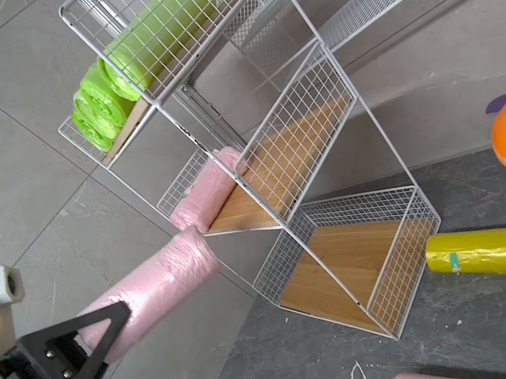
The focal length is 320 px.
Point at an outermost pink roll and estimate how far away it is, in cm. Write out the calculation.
Position in the image: (162, 281)
Edge pixels: (131, 271), (166, 313)
Size in pixels = √((166 − 131)² + (313 − 271)²) = 55 px
Real size ≈ 5.0 cm
Depth = focal length × real size / size in pixels = 320 × 5.0 / 55 = 29.1 cm
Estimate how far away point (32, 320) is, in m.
0.577
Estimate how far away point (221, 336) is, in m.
0.794
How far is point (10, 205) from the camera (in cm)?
57.2
